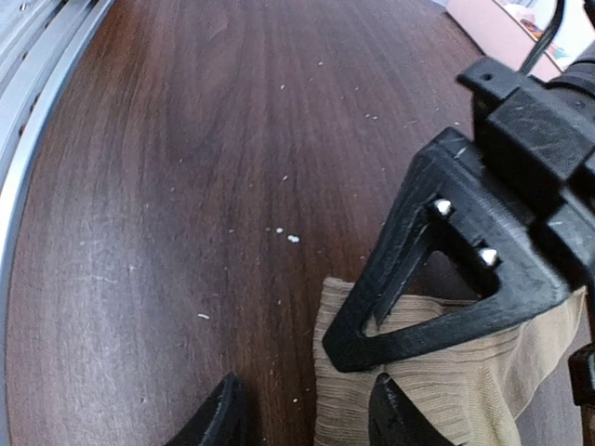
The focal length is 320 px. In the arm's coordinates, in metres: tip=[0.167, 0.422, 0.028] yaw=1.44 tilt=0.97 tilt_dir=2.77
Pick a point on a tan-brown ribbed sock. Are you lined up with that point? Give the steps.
Tan-brown ribbed sock: at (474, 386)
Going straight down, the gripper lands at: (289, 389)
Gap right in the image ≈ 0.098 m
Gap up in the image ≈ -0.008 m
Image right, in the arm's axes = (cos(yaw), sin(yaw)) = (cos(1.44), sin(1.44)) = (0.130, 0.991)
Image up, in the arm's axes = (-sin(yaw), cos(yaw)) = (-0.991, 0.130)
Move = gap right × image right + gap up × image up = 0.098 × (0.130, 0.991) + (-0.008) × (-0.991, 0.130) = (0.021, 0.096) m
Target = tip + move = (0.167, 0.422) + (0.021, 0.096) = (0.188, 0.518) m
Length of the move = √(0.021² + 0.096²) = 0.098 m
Lined up (within 0.02 m)? 0.098 ≥ 0.02, so no
